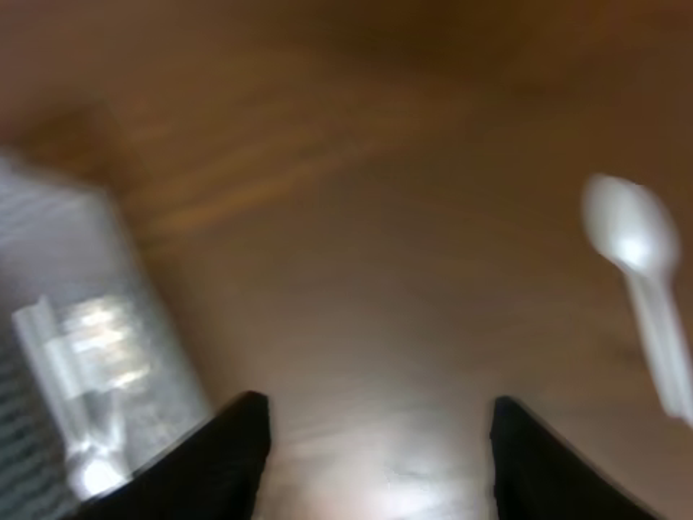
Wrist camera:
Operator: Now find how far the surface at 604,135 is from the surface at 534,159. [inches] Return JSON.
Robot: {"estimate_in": 1.9}
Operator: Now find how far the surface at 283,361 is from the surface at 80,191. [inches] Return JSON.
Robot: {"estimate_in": 7.3}
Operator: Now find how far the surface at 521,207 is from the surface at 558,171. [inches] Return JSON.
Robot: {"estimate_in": 1.3}
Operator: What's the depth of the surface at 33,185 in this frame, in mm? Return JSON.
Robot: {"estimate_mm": 300}
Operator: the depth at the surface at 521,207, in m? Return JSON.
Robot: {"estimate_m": 0.309}
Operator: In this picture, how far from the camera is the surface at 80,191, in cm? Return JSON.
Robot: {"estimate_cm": 33.6}
